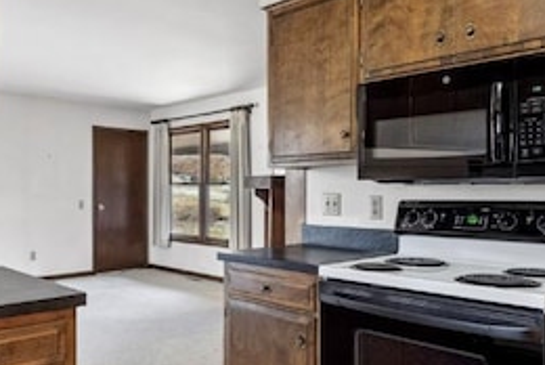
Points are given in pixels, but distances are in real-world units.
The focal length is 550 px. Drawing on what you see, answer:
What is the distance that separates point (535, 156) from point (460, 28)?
1.83ft

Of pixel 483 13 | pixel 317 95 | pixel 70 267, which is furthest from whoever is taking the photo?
pixel 70 267

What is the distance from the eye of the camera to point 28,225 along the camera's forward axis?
630 centimetres

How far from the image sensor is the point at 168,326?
4.69 meters

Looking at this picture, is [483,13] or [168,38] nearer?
[483,13]

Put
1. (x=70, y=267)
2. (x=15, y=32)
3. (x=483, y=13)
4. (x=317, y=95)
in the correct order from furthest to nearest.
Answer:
(x=70, y=267) → (x=15, y=32) → (x=317, y=95) → (x=483, y=13)

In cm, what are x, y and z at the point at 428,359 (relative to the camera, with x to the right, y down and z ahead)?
(50, 58, 185)

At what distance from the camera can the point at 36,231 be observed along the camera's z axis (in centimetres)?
637

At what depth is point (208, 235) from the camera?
7055mm

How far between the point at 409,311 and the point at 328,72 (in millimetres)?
1167

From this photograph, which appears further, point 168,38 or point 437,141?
point 168,38

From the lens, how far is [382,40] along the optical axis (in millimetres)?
2350

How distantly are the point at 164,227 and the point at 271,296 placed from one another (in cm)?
524

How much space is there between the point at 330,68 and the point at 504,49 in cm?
75

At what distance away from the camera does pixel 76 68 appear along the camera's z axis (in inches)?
200

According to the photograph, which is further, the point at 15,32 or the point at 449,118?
the point at 15,32

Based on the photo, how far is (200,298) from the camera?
578cm

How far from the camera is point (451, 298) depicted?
1774 millimetres

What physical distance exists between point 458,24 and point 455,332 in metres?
1.13

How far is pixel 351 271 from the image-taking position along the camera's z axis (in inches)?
81.2

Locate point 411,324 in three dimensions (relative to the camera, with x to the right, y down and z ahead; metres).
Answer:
(0.45, 0.47, 1.86)

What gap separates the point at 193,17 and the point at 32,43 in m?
1.45

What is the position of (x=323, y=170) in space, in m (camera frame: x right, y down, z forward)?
(0.25, -0.06, 2.93)
